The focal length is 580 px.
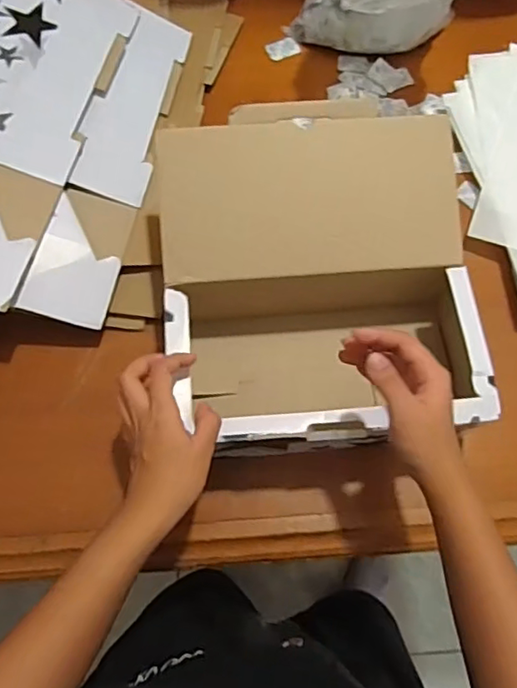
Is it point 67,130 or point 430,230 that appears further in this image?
point 67,130

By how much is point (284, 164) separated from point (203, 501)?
33.4cm

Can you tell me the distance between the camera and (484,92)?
684 millimetres

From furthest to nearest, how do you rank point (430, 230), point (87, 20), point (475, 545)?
point (87, 20), point (430, 230), point (475, 545)

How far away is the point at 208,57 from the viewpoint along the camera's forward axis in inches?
28.52

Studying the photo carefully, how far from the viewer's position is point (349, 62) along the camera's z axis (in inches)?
29.11

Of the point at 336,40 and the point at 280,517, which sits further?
the point at 336,40

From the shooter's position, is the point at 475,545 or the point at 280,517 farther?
the point at 280,517

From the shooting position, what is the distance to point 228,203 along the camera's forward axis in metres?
0.54

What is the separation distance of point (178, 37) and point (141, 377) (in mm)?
474

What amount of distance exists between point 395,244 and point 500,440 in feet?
0.78

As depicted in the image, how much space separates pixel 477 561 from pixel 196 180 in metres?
0.39

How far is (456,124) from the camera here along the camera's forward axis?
67.7cm

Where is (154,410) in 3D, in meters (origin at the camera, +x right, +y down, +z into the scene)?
(-0.080, 0.051, 0.455)

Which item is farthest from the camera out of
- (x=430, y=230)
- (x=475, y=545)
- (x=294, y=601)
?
(x=294, y=601)

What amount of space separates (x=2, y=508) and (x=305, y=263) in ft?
1.24

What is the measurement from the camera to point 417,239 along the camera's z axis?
1.771 ft

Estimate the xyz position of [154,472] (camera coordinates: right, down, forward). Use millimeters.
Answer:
(-77, 95, 438)

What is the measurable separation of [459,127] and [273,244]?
0.31m

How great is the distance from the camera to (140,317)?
627 mm

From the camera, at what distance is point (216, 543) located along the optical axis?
0.56 meters

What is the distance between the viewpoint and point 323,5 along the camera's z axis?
2.312ft

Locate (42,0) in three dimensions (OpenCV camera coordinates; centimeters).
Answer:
(-24.8, -39.6, 64.5)
